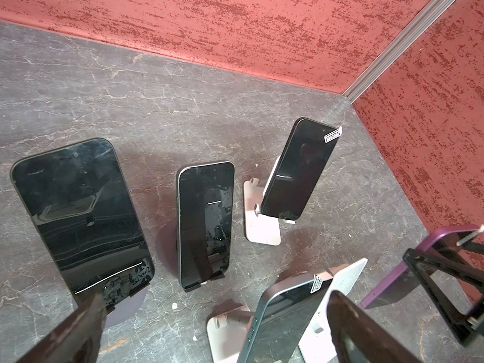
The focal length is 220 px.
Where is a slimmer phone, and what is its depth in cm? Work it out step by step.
Location: (205, 220)
Endpoints: (205, 163), (206, 282)
Apparent size = sqrt((206 - 205)^2 + (282 - 163)^2) = 119 px
Real size: about 14.6 cm
Depth = focal length * real size / apparent size = 220 * 14.6 / 119 = 27.0 cm
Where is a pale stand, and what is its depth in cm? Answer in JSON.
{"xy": [224, 338], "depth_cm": 28.6}
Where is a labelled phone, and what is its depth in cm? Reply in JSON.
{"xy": [296, 169], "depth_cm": 32.4}
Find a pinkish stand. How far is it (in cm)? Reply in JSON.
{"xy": [261, 227], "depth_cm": 38.6}
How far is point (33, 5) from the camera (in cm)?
43.4
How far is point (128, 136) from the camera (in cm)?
39.1
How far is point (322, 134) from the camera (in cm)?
30.8
